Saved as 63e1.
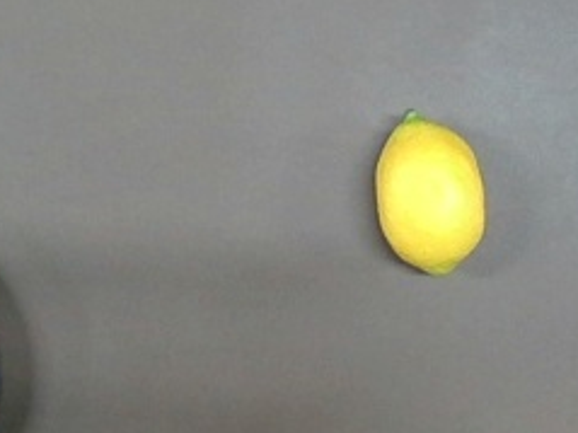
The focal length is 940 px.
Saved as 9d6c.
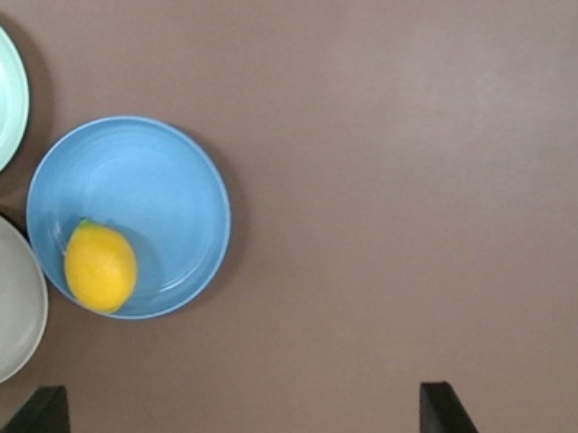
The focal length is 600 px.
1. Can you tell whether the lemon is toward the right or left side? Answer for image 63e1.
Right.
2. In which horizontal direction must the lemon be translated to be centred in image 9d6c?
Right.
